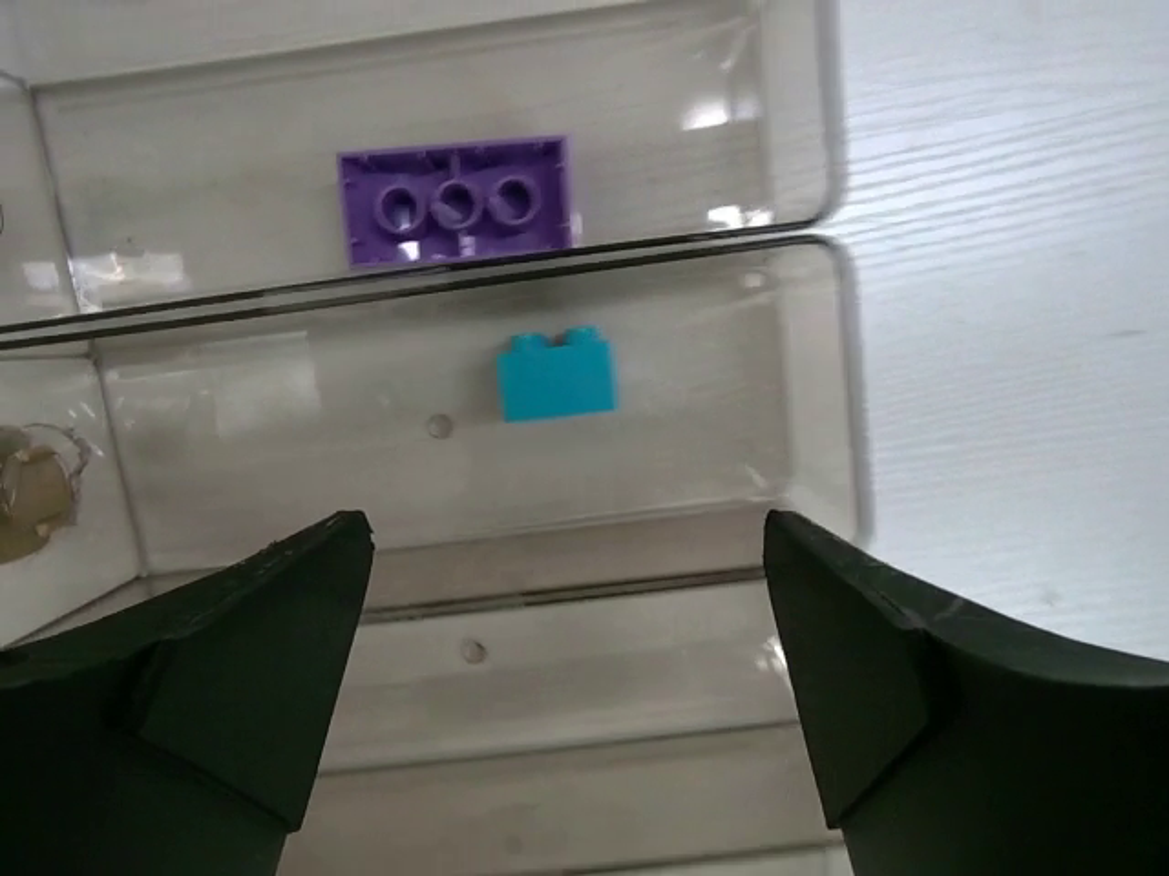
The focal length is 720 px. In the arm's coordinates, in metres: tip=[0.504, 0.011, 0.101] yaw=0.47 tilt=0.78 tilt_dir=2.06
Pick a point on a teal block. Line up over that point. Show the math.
Teal block: pixel (550, 382)
Spot straight below the gripper: (578, 469)
Offset right in the image: about -0.006 m
Offset up in the image: about 0.029 m
Image right, in the arm's axes = (cos(yaw), sin(yaw)) = (cos(0.47), sin(0.47)) = (0.892, 0.453)
Image up, in the arm's axes = (-sin(yaw), cos(yaw)) = (-0.453, 0.892)
Move = offset right * image right + offset up * image up = -0.006 * (0.892, 0.453) + 0.029 * (-0.453, 0.892) = (-0.018, 0.023) m
New position = tip + move = (0.504, 0.011) + (-0.018, 0.023) = (0.486, 0.034) m
Length of the move = sqrt((-0.018)^2 + 0.023^2) = 0.029 m
Lined up to begin with (within 0.02 m)? 0.029 >= 0.02, so no
